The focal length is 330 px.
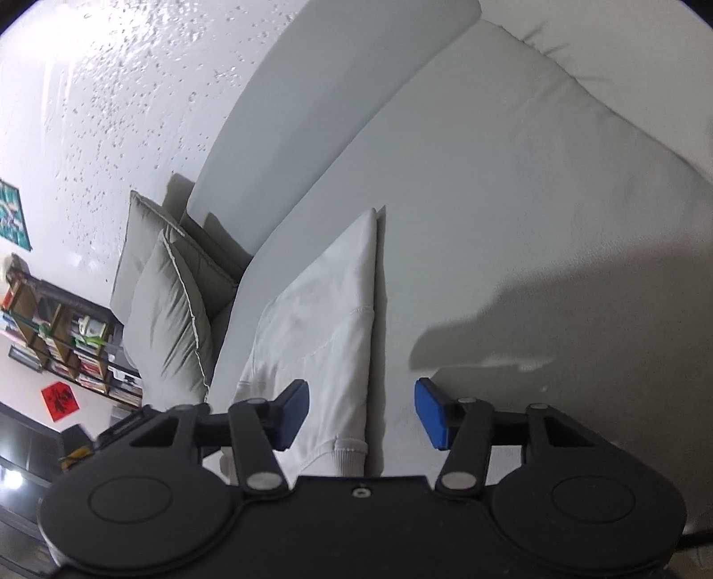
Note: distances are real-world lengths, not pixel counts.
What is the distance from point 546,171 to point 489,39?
1.037 ft

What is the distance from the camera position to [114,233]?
1.021 m

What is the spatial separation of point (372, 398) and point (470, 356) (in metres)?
0.082

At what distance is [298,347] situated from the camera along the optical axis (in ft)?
1.149

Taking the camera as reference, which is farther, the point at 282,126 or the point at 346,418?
the point at 282,126

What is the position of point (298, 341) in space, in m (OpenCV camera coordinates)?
(-0.070, 0.035, 0.357)

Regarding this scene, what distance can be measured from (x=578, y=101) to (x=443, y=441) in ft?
0.815

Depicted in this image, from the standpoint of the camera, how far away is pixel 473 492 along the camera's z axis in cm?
5.3

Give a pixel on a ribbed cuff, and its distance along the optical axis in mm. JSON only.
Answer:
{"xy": [350, 457], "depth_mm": 192}

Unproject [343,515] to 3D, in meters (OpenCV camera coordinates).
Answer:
(-0.003, 0.035, 0.049)

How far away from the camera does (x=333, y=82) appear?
0.491m

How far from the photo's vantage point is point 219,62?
564 mm

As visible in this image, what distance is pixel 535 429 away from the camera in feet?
0.246

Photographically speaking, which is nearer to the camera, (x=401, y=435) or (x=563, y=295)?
(x=563, y=295)

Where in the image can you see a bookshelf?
[58,348]

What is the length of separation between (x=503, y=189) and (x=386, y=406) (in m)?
0.165

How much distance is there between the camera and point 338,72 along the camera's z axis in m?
0.475

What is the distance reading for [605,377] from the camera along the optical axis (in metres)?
0.105

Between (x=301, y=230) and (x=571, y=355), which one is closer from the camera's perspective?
(x=571, y=355)
